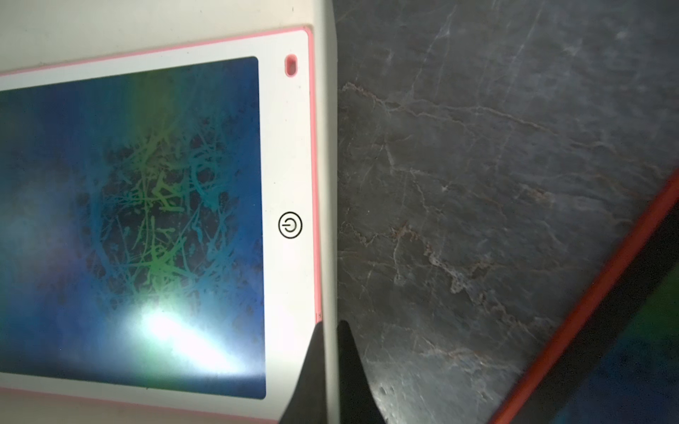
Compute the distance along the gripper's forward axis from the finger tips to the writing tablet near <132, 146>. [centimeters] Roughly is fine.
7
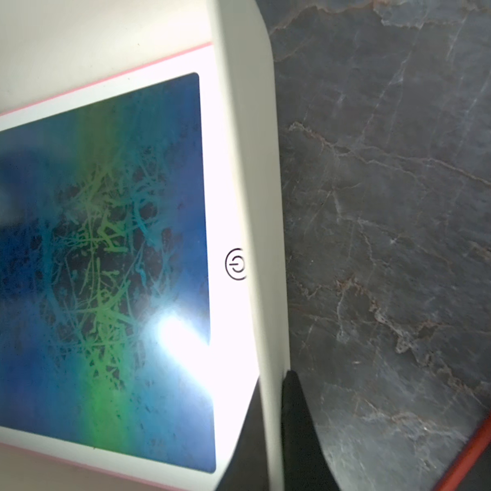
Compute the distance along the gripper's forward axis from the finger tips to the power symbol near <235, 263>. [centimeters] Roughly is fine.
5
